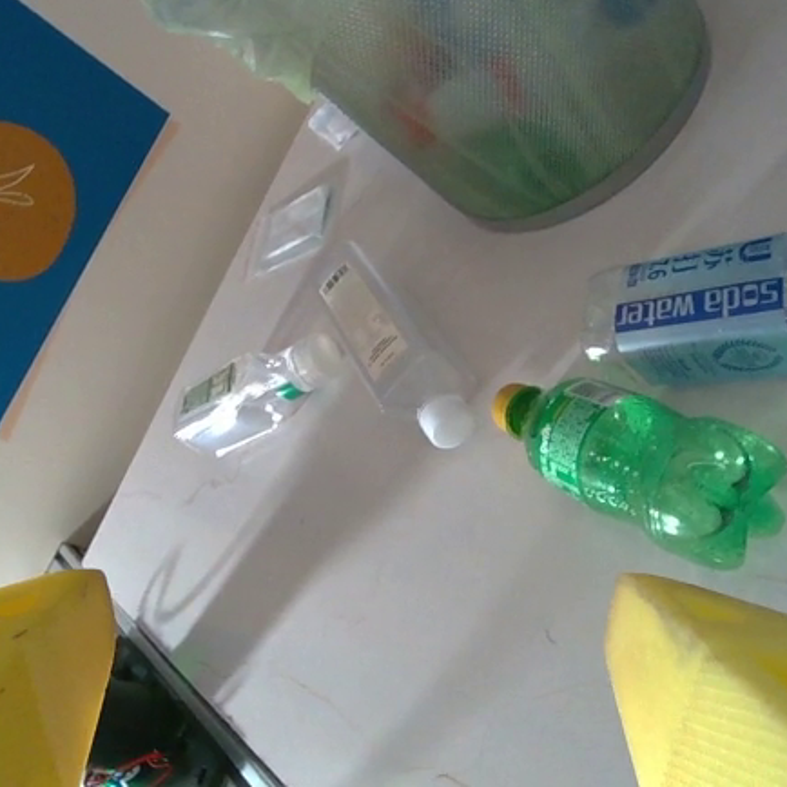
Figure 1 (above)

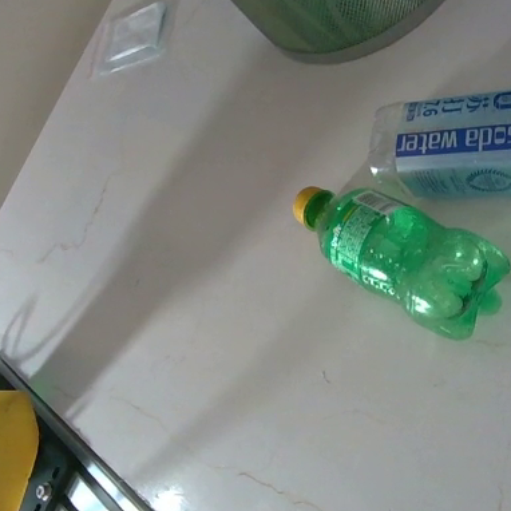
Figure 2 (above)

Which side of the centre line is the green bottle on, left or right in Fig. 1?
right
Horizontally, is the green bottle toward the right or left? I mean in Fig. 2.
right
